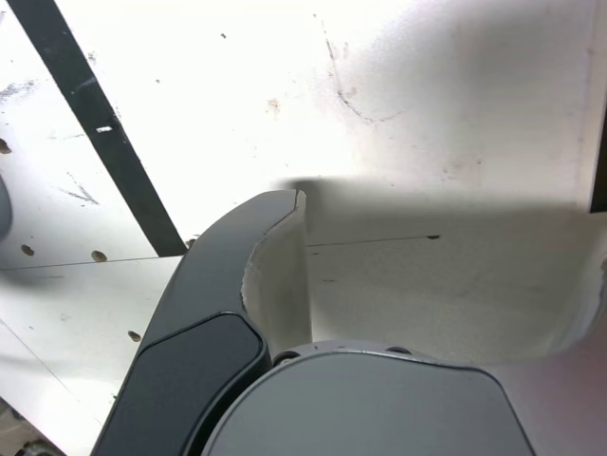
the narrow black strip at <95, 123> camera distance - 0.156 metres.
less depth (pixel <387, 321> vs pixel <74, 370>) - Pixel <387, 321>.
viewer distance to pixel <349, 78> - 0.123 metres.
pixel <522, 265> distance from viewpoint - 0.147 metres.
